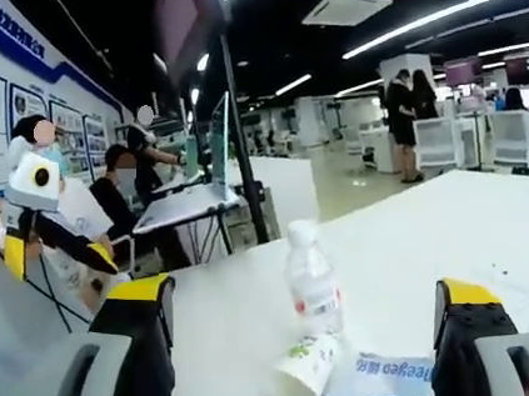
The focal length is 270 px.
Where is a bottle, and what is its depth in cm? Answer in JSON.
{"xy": [309, 271], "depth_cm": 28.3}
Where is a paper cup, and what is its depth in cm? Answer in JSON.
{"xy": [304, 369], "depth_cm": 20.0}
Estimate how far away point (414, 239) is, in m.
0.536
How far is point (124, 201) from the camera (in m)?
1.485
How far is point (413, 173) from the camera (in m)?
3.436
